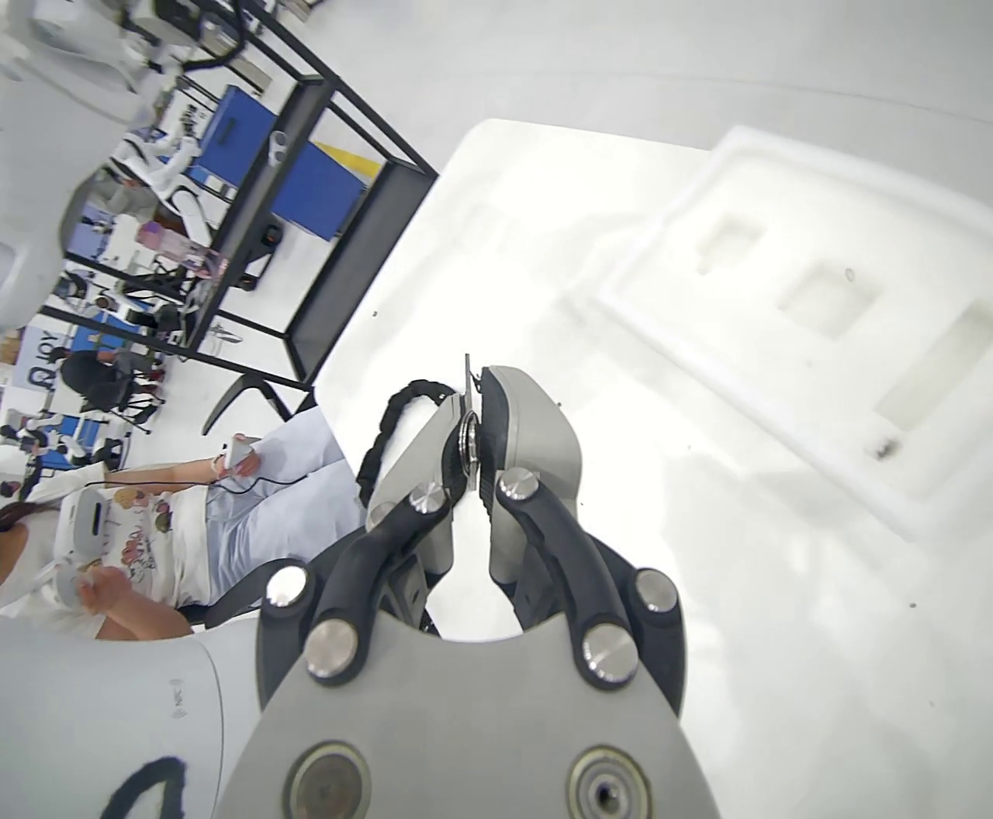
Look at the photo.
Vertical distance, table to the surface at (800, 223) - 3 cm.
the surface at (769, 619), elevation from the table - 0 cm.
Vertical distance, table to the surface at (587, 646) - 31 cm.
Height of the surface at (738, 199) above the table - 4 cm.
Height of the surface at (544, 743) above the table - 32 cm.
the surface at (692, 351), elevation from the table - 4 cm.
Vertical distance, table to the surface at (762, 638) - 0 cm.
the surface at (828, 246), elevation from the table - 3 cm.
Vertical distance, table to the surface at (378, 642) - 32 cm.
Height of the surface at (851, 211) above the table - 4 cm.
